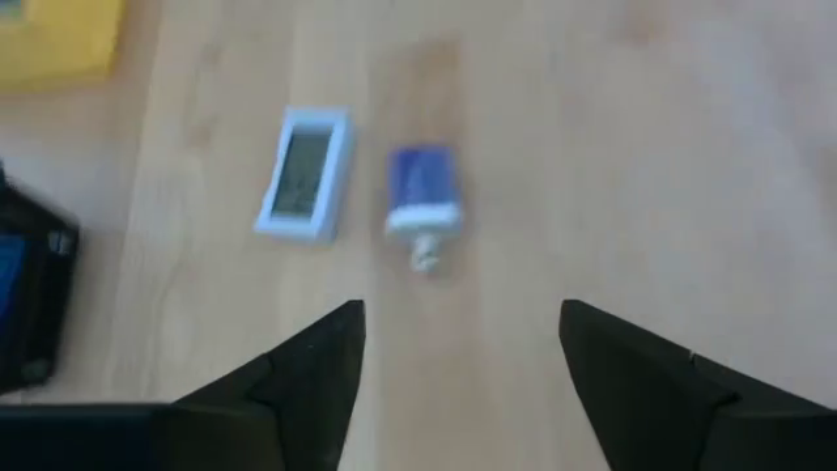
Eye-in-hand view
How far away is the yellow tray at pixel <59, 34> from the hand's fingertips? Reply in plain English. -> Right now, the yellow tray is 278 millimeters from the gripper tips.
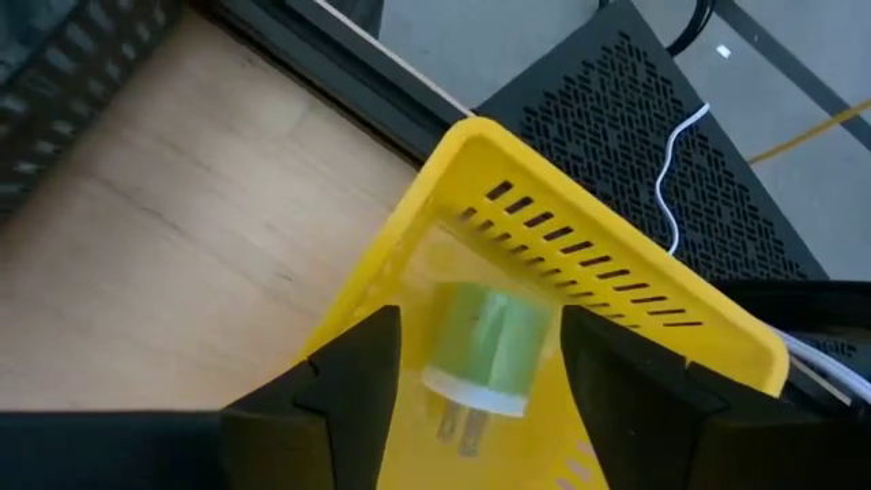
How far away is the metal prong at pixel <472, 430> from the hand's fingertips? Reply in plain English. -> Right now, the metal prong at pixel <472, 430> is 58 millimeters from the gripper tips.
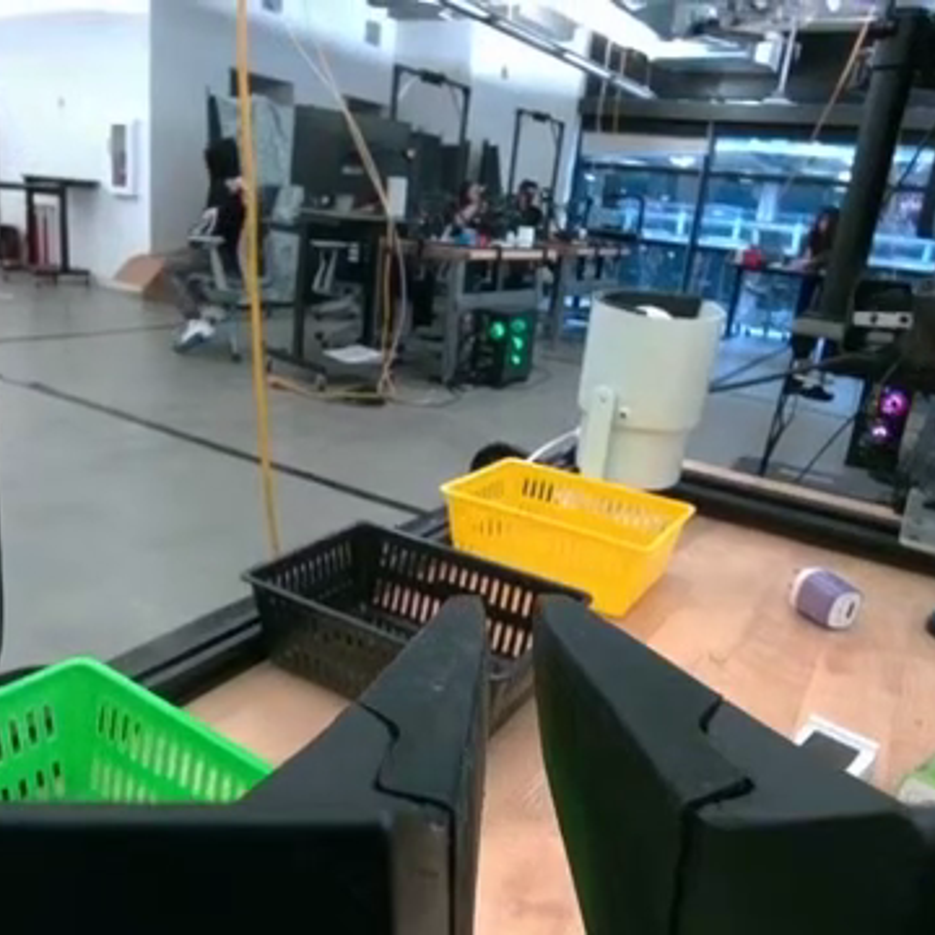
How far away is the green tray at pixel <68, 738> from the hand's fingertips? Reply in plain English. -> Right now, the green tray is 278 millimeters from the gripper tips.
